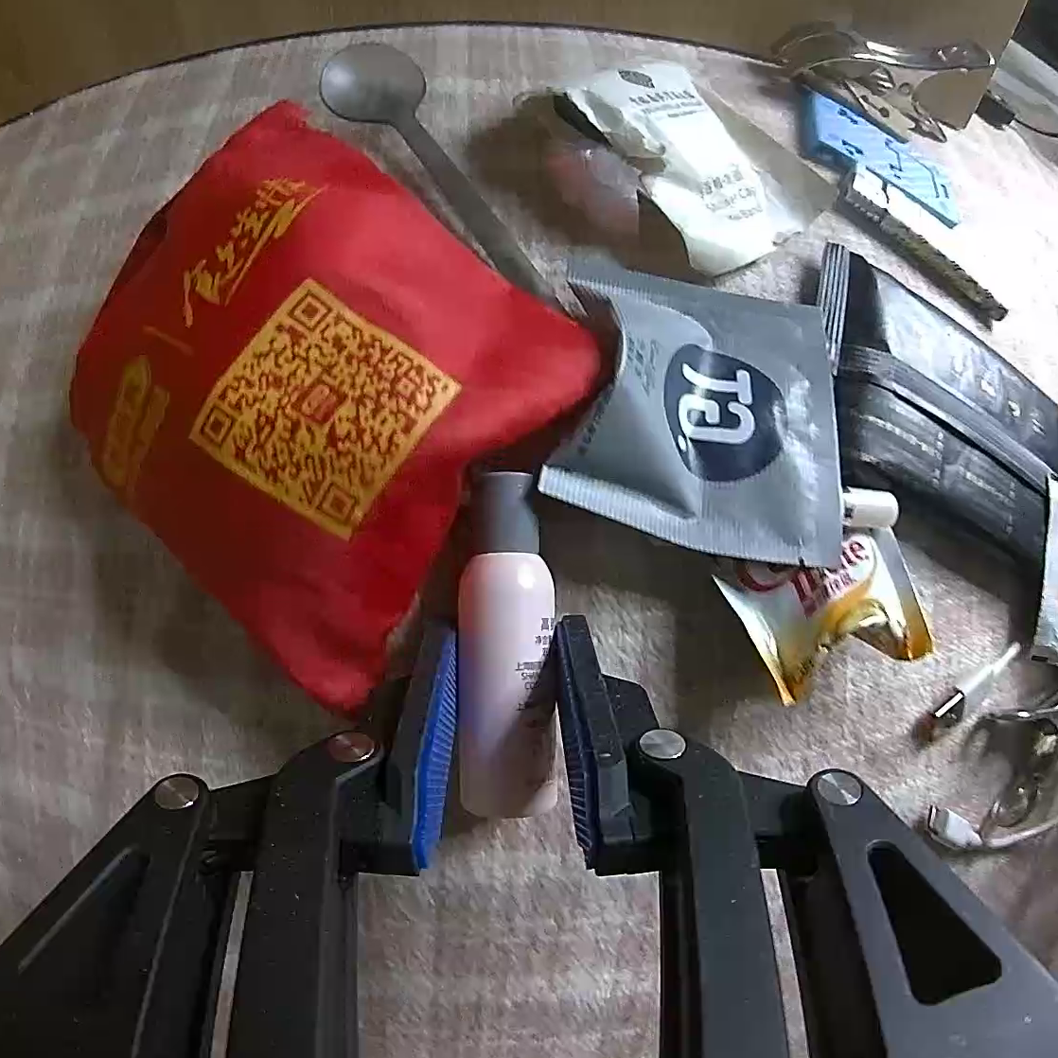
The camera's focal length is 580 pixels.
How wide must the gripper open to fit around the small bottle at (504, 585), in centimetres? ~1.8 centimetres
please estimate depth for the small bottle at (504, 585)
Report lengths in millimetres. ~115 millimetres
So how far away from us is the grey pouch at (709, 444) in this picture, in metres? ~0.130 metres
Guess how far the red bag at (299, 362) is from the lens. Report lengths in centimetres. ~11.4 centimetres
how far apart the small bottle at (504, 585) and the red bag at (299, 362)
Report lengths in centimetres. ~6.2 centimetres
